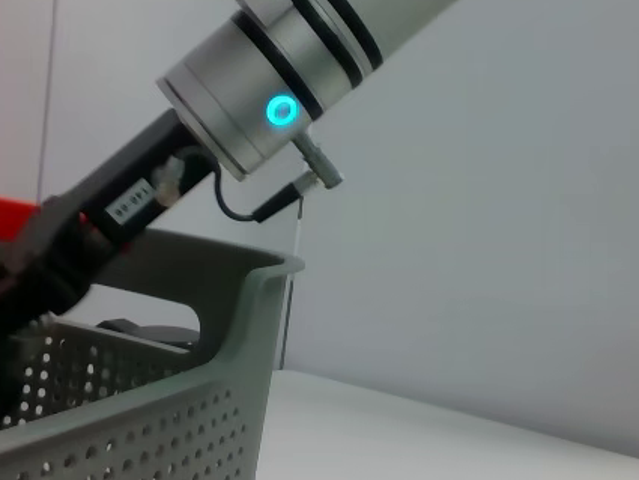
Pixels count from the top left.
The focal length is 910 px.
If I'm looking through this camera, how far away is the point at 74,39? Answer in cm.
62.0 cm
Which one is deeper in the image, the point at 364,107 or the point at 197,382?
The point at 364,107
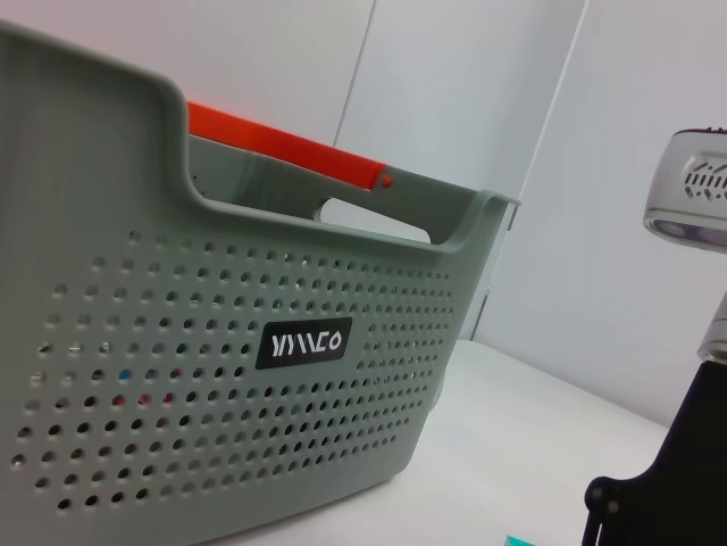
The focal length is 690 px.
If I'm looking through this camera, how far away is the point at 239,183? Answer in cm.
55.6 cm
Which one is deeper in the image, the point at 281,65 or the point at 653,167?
The point at 653,167
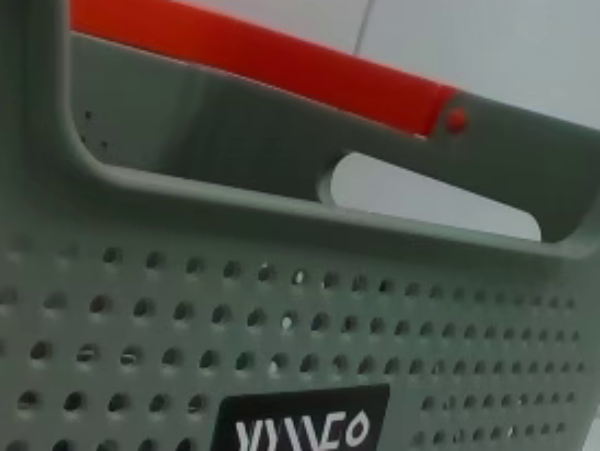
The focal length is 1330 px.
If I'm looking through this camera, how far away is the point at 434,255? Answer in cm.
33.0 cm
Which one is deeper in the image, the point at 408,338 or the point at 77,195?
The point at 408,338
